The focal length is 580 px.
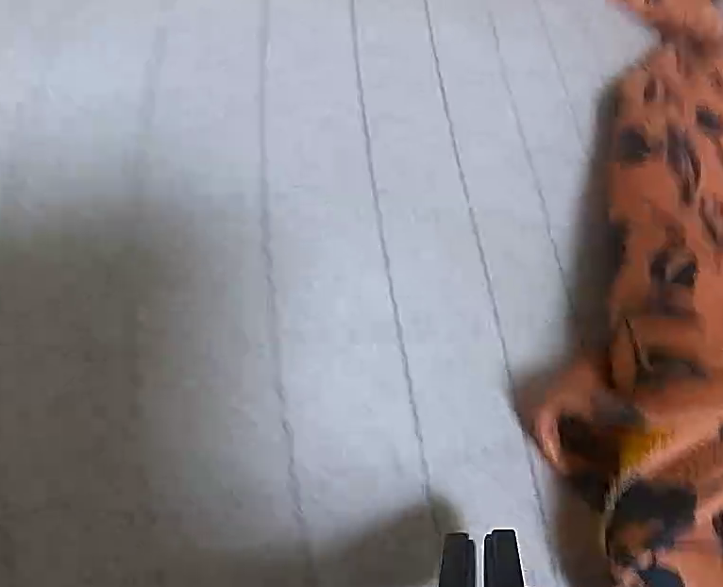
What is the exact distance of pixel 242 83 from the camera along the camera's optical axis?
0.18 m

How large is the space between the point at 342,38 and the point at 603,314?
0.479 feet

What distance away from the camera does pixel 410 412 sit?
0.525 ft

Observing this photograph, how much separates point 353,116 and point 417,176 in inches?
1.22

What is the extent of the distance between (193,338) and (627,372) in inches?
5.03

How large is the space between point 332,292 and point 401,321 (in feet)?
0.07

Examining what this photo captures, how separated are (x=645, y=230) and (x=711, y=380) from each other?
0.220ft

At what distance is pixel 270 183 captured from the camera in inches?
6.79

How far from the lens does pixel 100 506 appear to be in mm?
120

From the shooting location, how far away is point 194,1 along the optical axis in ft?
0.62

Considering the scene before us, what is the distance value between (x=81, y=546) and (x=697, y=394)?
0.566 feet

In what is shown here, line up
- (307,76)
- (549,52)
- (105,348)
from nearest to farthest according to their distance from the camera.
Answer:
(105,348) < (307,76) < (549,52)

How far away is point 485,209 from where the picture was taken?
204 millimetres

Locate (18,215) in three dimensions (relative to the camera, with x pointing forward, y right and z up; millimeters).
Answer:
(138, -94, 25)

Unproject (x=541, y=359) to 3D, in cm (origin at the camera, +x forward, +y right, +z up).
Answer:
(18.6, 6.0, -2.1)

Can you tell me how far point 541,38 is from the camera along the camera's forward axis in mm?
270

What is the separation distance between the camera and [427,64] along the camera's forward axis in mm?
223

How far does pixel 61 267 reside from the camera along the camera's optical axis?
13.8cm

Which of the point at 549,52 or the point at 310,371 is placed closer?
the point at 310,371

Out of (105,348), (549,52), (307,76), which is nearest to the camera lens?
(105,348)

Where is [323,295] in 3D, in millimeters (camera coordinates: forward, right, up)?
(165, -11, -1)

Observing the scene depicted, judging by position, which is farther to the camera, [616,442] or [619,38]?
[619,38]
